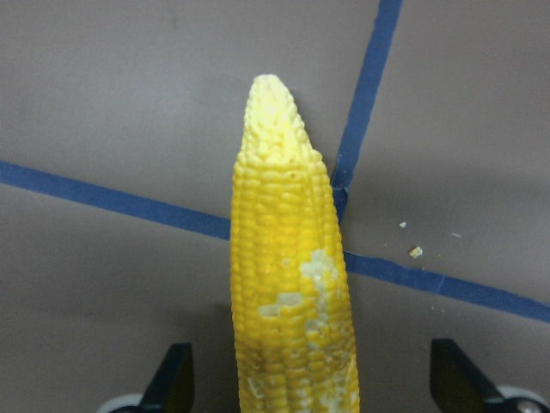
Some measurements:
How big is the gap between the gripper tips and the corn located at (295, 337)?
~2.2 centimetres
